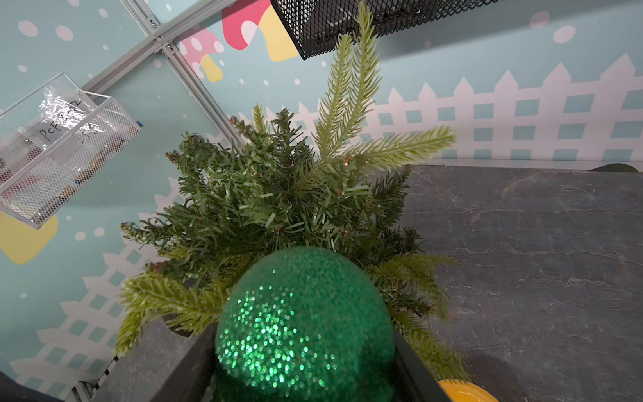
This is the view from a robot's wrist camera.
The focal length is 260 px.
### How far apart are the spot at (453, 58) and the spot at (38, 263) in real space, point to point?
(A) 230 centimetres (B) 58 centimetres (C) 91 centimetres (D) 145 centimetres
C

### Please report the distance between the lens and the spot at (293, 12).
(A) 31 centimetres (B) 52 centimetres
A

### Say how far the spot at (213, 59) is from the spot at (609, 54).
(A) 77 centimetres (B) 49 centimetres
A

### Q: distance between the spot at (396, 110) and the spot at (175, 59)?
(A) 63 centimetres (B) 38 centimetres
A

### Which is nearer to the camera, would you say: the spot at (213, 59) or the spot at (38, 263)?
(A) the spot at (213, 59) (B) the spot at (38, 263)
B

### Guess how far the spot at (396, 110) is from the lens.
(A) 104 centimetres (B) 57 centimetres
B

